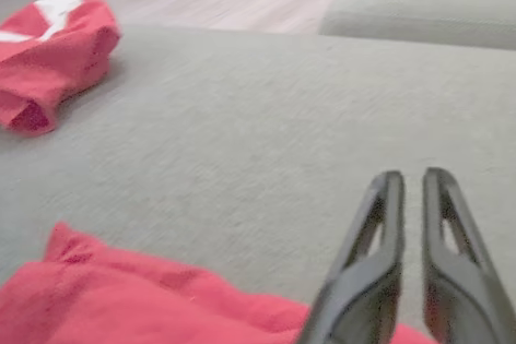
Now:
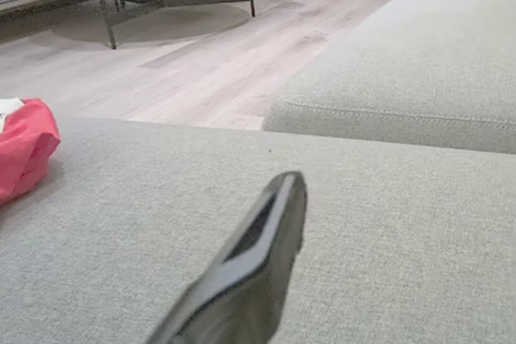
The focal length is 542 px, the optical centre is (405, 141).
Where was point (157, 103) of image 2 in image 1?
[209, 26]
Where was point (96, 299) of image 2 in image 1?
[165, 179]
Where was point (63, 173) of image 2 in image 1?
[126, 69]
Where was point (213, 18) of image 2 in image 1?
out of view
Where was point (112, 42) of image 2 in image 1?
out of view
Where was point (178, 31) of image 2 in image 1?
out of view
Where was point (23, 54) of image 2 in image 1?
out of view
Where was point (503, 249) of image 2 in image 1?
out of view
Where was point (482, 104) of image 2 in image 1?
out of view
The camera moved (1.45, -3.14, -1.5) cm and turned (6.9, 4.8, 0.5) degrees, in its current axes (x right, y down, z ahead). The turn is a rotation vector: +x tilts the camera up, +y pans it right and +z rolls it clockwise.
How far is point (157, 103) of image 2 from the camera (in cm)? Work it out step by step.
Same point in image 1: (209, 26)
Lens distortion: small
With the camera's turn undone = (209, 26) rotated by (-6.9, -4.8, -0.5) degrees = (159, 92)
Disparity in y = 92 - 103 = -11 px
Pixels from centre = 92 - 141 = -49 px
Depth = (focal length * move down - pixels from centre * move ahead) / disparity = (542 * (-3.14) - (-49) * (-1.5)) / (-11) = (-1701.88 - 73.5) / (-11) = -1775.38 / (-11) = 161.4 cm
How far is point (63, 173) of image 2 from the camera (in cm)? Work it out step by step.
Same point in image 1: (126, 69)
Lens distortion: small
With the camera's turn undone = (126, 69) rotated by (-6.9, -4.8, -0.5) degrees = (68, 136)
Disparity in y = 136 - 173 = -37 px
Pixels from centre = 136 - 141 = -5 px
Depth = (focal length * move down - pixels from centre * move ahead) / disparity = (542 * (-3.14) - (-5) * (-1.5)) / (-37) = (-1701.88 - 7.5) / (-37) = -1709.38 / (-37) = 46.2 cm
